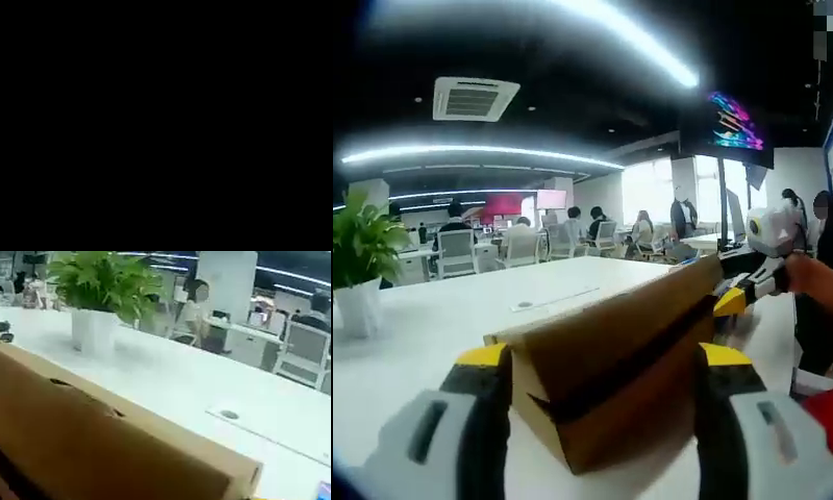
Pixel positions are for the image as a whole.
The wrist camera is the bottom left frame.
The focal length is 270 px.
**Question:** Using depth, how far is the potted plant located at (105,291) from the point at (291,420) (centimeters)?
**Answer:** Approximately 57.7 cm.

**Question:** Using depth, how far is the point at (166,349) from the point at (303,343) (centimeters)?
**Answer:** Approximately 180.2 cm.

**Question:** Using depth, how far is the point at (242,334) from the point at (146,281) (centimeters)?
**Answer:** Approximately 272.3 cm.

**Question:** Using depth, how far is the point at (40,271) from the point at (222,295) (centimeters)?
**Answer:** Approximately 357.9 cm.

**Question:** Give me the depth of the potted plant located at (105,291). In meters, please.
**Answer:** Approximately 0.698 m.

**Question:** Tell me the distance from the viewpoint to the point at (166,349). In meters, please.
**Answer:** Approximately 1.069 m.

